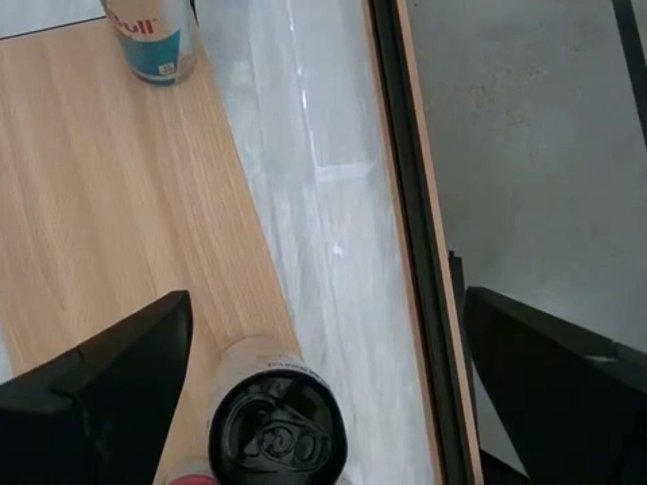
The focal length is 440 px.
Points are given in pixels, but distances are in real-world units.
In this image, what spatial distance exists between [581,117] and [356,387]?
1.440 meters

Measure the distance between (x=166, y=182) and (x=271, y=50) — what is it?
16.6cm

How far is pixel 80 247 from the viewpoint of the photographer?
0.986 ft

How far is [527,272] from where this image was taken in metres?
1.365

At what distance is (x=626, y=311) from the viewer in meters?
1.419

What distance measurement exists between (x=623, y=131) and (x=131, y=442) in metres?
1.772

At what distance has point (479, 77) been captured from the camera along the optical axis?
1.399m

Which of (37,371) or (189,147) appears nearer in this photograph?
(37,371)

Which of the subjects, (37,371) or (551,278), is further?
(551,278)

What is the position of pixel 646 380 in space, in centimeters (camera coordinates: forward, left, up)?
(6.6, -4.6, -2.0)

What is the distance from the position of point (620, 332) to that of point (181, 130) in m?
1.520

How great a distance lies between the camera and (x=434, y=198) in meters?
0.405

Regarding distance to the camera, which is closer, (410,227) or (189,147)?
(189,147)

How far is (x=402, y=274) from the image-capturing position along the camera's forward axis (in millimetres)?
395

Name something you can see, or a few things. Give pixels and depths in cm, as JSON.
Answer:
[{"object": "dark-topped can", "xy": [276, 430], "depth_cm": 16.3}]

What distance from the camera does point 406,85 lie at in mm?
406

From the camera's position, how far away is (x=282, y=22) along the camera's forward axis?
401 millimetres

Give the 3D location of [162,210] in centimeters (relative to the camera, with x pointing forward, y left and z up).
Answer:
(31.6, 12.0, 2.4)
